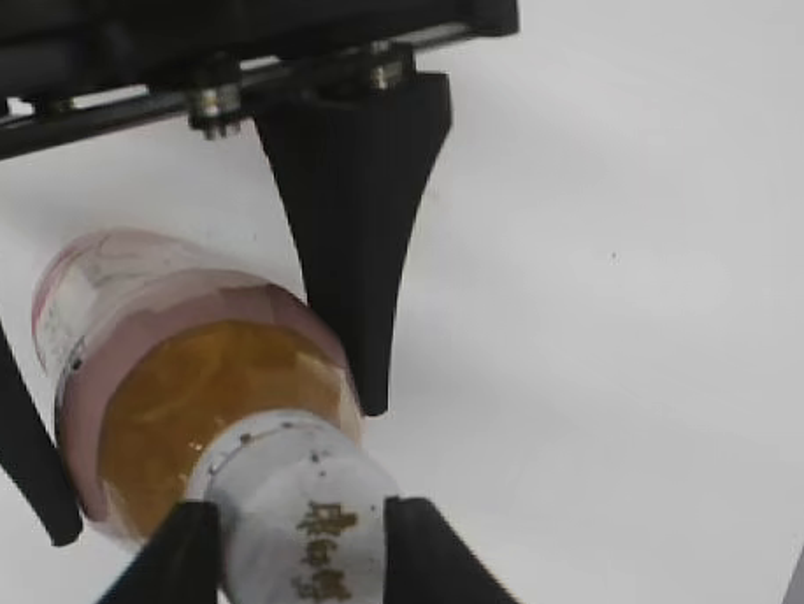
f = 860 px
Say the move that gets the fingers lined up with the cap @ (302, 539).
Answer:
0.1 centimetres left, 0.4 centimetres up
